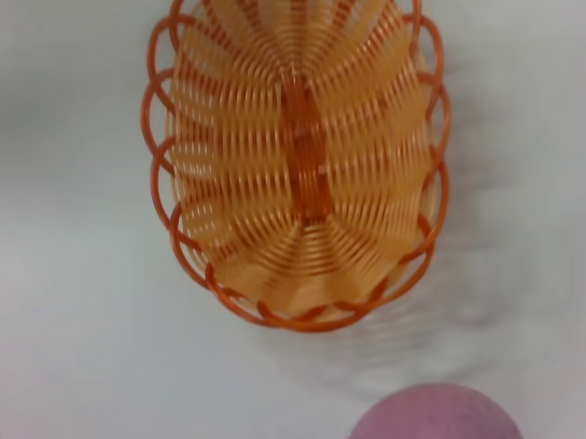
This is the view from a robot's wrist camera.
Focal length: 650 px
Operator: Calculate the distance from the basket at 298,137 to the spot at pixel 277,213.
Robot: 3.8cm.
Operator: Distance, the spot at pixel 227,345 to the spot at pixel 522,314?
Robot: 12.3cm.
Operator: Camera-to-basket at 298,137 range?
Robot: 29.4cm.
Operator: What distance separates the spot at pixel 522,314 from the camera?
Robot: 26.7cm.
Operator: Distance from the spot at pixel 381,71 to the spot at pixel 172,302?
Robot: 13.6cm.
